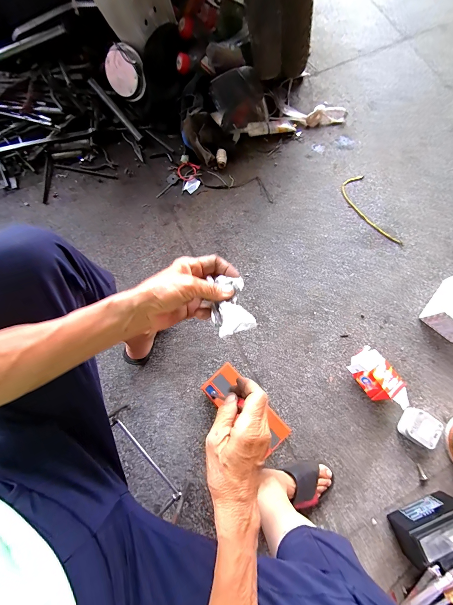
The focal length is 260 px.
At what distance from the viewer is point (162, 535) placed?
35.7 cm

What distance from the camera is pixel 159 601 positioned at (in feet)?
1.010

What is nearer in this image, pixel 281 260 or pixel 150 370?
pixel 150 370

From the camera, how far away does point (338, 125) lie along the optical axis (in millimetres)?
898

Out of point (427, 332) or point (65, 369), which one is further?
point (427, 332)

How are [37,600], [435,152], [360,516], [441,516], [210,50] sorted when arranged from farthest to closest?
1. [435,152]
2. [210,50]
3. [360,516]
4. [441,516]
5. [37,600]

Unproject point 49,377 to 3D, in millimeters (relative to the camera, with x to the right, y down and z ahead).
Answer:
(-193, 82, 288)

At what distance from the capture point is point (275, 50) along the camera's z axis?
70.9 cm

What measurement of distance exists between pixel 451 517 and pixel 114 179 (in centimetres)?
119.3

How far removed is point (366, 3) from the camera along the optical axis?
1.055 m

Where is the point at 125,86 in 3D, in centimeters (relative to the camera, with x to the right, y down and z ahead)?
(-31.3, -66.6, 82.0)

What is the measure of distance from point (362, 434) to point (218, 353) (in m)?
0.415

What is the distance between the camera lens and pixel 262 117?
2.836ft

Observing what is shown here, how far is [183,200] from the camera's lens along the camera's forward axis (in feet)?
2.673

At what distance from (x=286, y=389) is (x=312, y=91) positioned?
1009 mm

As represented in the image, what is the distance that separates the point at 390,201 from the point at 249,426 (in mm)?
864

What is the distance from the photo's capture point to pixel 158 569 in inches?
12.95

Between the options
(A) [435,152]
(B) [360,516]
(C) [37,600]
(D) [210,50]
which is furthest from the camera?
(A) [435,152]

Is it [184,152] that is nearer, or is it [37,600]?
[37,600]

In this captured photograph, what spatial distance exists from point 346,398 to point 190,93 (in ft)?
3.148

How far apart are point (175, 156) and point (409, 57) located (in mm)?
960

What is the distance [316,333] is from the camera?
0.727 m

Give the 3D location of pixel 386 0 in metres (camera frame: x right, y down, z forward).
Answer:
(0.634, -1.191, 1.048)
